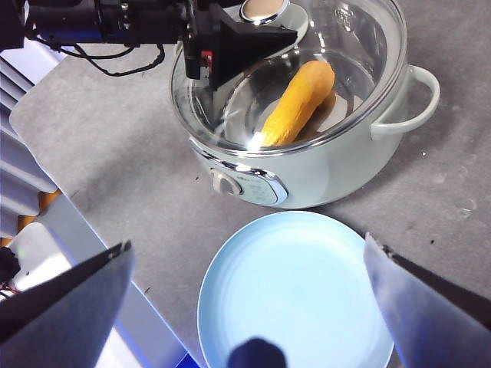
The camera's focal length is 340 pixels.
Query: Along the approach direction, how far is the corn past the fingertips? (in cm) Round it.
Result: 27 cm
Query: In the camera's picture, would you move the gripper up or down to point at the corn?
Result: Up
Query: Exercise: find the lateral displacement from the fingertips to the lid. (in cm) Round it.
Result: Right: 10 cm
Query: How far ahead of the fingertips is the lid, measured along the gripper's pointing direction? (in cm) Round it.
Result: 33 cm
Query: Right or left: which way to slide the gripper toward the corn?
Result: Right
